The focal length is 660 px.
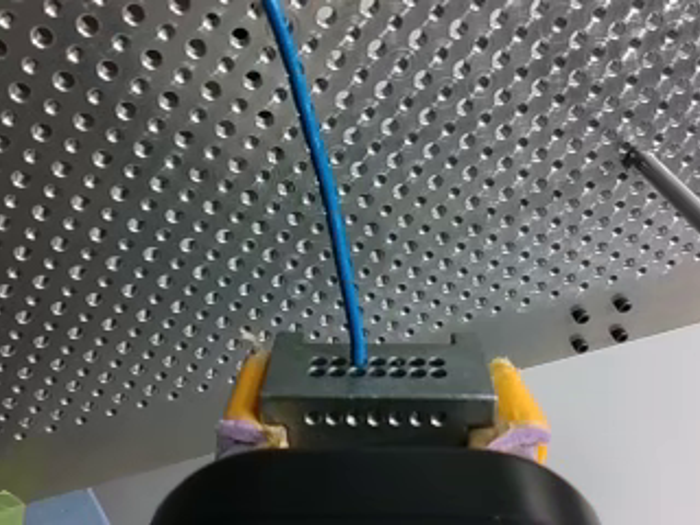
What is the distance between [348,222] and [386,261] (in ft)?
0.124

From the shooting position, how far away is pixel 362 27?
30.8 centimetres

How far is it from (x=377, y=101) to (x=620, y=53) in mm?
128

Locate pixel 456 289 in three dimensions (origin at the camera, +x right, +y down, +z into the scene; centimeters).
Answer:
(6.8, 1.8, 41.8)

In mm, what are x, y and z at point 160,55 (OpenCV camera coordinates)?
(-85, -93, 302)

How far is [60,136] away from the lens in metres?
0.315

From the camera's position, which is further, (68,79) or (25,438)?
(25,438)

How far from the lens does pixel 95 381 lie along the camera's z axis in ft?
1.352

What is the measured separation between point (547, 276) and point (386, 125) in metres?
0.159

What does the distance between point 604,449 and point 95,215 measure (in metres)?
0.793

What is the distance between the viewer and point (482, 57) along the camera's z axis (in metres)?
0.326

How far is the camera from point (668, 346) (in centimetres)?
100.5

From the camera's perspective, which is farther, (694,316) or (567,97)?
(694,316)

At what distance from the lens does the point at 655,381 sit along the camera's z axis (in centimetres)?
95.7

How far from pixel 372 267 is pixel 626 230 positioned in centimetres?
16.3

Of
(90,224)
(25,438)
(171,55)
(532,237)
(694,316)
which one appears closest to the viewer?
(171,55)

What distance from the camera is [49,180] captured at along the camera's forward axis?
1.073 feet

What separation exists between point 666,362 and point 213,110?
0.889 m

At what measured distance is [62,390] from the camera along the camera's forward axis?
0.412 m

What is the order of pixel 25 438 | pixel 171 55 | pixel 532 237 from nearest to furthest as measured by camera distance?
pixel 171 55
pixel 532 237
pixel 25 438

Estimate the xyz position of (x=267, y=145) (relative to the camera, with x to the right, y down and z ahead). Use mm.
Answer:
(-41, -59, 335)

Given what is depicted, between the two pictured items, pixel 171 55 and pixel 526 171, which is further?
pixel 526 171

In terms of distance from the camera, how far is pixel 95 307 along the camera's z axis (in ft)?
1.238
